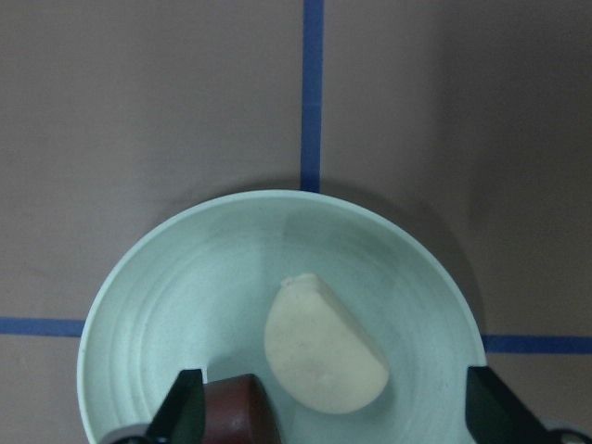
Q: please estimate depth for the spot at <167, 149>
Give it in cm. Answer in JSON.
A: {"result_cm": 22.0}
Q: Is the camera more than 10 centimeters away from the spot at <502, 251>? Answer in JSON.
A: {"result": true}
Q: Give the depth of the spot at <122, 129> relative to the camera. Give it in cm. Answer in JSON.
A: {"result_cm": 22.0}
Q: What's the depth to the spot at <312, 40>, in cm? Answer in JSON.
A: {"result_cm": 20.9}
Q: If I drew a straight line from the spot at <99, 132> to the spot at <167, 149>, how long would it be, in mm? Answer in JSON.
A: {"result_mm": 36}
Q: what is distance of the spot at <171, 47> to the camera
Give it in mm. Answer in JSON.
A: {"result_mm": 213}
